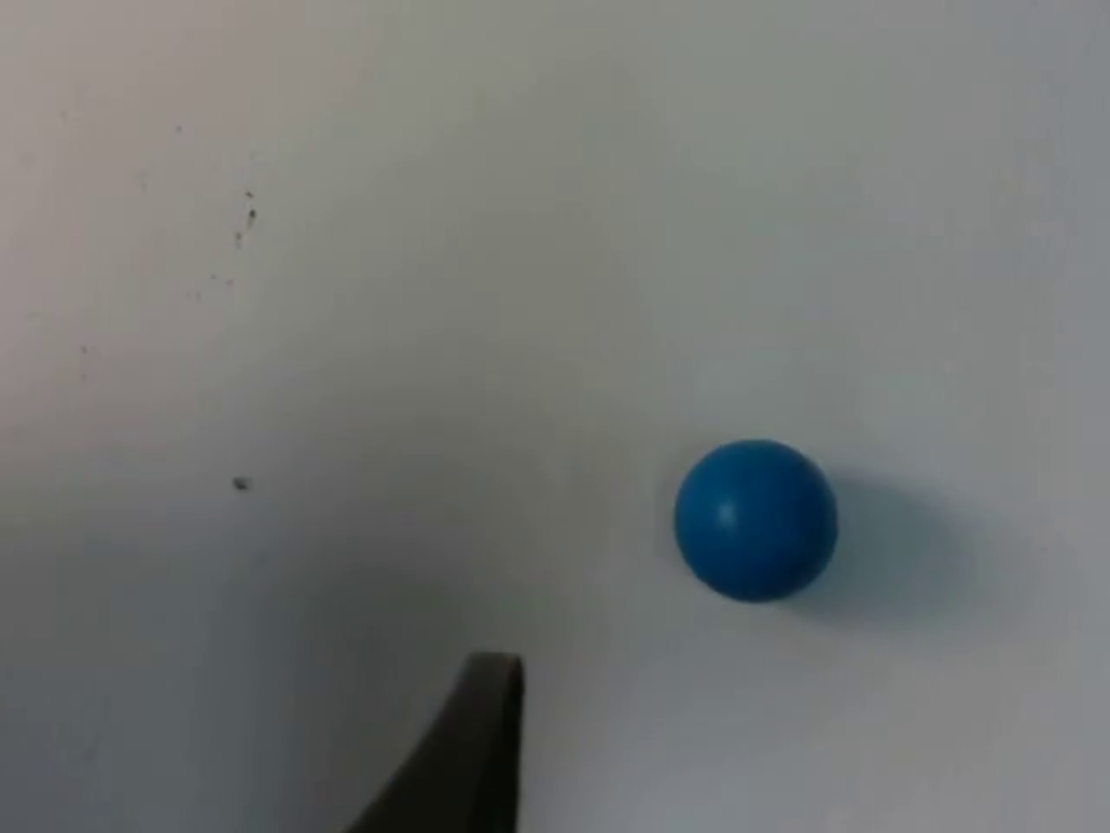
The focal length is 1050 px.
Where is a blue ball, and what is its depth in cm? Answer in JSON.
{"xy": [758, 518], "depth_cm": 26.2}
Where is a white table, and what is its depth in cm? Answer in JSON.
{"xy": [436, 261], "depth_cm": 31.2}
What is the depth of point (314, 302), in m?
0.310
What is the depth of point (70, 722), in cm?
29.4
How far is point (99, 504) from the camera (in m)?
0.301
